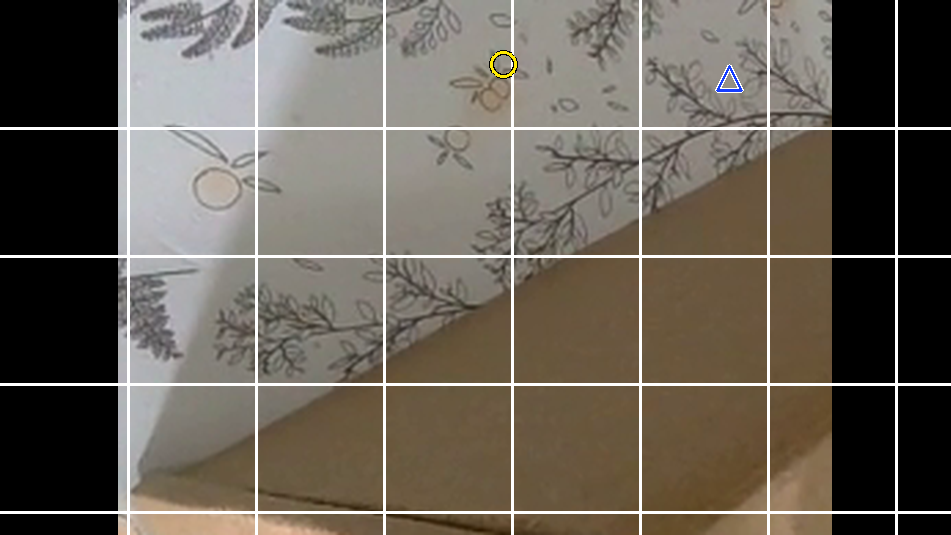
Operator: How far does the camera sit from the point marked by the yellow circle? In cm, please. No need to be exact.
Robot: 25 centimeters
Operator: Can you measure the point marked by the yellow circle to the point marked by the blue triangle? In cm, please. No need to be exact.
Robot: 7 centimeters
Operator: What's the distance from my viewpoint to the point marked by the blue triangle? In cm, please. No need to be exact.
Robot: 28 centimeters
